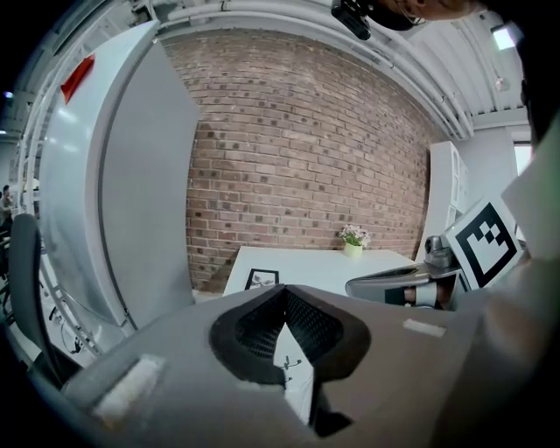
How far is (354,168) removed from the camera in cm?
80.3

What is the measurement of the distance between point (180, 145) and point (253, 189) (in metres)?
0.428

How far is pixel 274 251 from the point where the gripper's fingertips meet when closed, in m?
0.647

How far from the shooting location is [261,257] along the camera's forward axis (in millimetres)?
642

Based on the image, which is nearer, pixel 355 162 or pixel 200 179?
pixel 200 179

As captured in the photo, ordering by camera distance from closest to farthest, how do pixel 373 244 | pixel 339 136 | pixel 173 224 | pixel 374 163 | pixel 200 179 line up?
pixel 173 224
pixel 200 179
pixel 339 136
pixel 374 163
pixel 373 244

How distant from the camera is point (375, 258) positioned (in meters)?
0.756

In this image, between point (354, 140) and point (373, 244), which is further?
point (373, 244)

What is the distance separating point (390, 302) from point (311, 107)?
1003mm

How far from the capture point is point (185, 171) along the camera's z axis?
560mm

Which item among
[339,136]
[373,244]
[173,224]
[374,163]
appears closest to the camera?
[173,224]

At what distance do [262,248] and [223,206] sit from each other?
33.5 centimetres

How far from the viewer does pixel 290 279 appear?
482 mm

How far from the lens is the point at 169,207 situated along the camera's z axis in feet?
1.525

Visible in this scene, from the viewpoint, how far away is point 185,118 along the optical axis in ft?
1.387

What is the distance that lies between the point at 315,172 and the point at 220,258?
2.609 ft

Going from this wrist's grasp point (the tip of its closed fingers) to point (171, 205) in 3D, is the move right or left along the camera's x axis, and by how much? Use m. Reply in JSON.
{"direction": "left", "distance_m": 0.495}

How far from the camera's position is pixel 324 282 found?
1.578 ft

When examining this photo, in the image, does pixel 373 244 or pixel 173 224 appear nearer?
pixel 173 224

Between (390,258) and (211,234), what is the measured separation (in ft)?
3.969

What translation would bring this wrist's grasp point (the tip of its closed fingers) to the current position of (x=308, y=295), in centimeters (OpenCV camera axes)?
(1.0, -0.3, -2.8)

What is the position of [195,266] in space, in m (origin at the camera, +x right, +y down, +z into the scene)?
(-0.563, 0.295, 0.749)

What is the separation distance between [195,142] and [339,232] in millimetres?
1072

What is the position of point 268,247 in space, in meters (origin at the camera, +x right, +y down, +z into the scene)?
(-0.084, 0.159, 0.802)

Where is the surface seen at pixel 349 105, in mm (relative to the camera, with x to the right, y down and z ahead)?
(491, -844, 708)

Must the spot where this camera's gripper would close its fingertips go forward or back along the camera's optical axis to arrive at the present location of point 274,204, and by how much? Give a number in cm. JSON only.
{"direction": "forward", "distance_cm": 65.1}

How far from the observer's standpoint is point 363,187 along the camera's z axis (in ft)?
2.755
